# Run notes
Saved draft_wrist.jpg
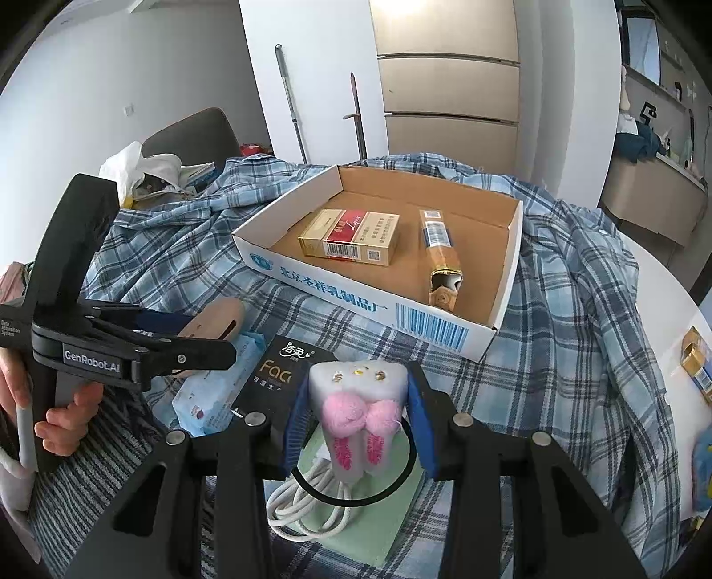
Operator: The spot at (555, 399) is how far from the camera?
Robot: approximately 13.1 centimeters
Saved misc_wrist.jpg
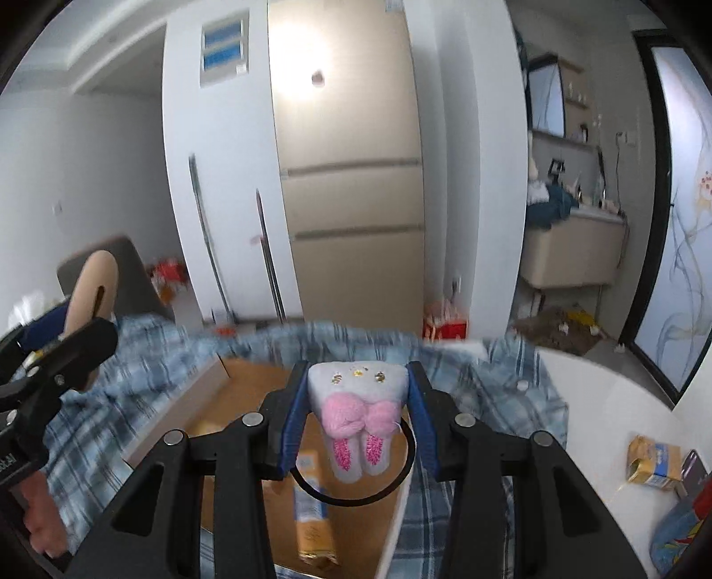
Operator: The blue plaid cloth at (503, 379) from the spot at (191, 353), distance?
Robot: approximately 41.9 centimeters
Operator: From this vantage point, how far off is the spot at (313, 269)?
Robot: approximately 107.5 centimeters
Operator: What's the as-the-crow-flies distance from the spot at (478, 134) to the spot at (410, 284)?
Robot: approximately 70.1 centimeters
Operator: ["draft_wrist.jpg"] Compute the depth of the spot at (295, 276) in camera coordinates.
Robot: approximately 22.1 centimeters
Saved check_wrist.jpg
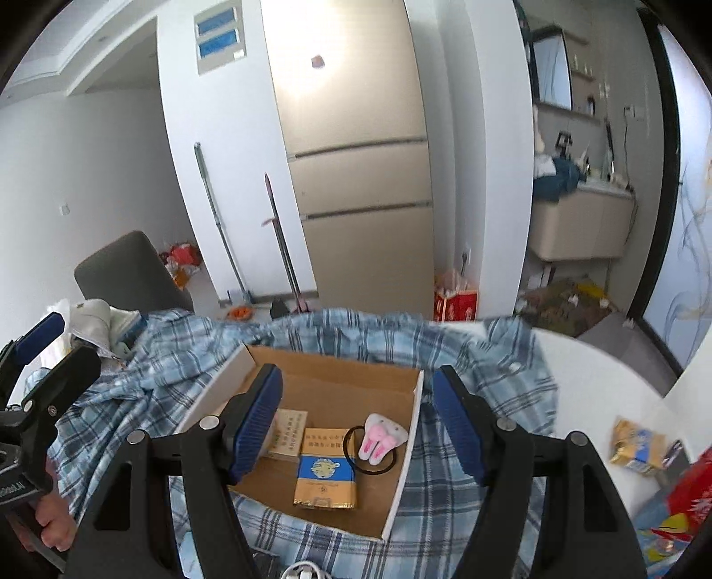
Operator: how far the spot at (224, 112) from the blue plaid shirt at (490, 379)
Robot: approximately 171.8 centimeters
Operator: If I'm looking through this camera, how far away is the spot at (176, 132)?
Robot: approximately 121.3 centimeters
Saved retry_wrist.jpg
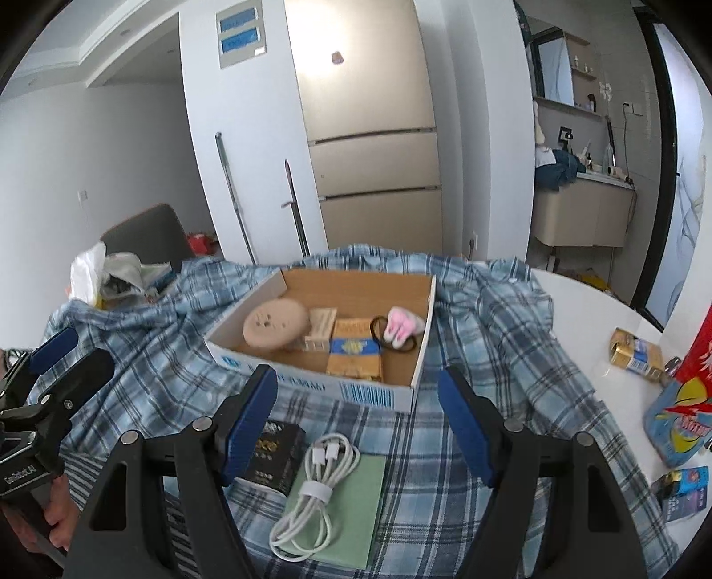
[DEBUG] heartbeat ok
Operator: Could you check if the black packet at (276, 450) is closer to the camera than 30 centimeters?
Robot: yes
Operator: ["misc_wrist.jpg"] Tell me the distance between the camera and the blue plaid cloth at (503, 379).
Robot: approximately 24.7 centimeters
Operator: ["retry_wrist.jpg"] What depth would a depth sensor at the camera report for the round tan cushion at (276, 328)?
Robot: approximately 29.7 centimeters
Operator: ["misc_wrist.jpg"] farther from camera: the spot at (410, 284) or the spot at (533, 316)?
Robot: the spot at (533, 316)
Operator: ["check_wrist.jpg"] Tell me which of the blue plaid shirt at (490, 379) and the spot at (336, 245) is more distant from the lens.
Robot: the spot at (336, 245)
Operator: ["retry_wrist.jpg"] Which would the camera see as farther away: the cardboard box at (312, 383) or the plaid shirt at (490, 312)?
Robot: the plaid shirt
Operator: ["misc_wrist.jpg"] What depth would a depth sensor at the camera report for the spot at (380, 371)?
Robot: approximately 10.9 centimeters
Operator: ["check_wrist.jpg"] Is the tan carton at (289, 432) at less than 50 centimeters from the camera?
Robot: yes
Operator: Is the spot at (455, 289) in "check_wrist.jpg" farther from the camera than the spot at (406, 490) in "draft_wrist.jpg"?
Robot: yes
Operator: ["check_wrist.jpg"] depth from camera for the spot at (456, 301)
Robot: approximately 128.0 centimeters
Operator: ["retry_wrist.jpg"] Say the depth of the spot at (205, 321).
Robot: approximately 39.6 centimeters
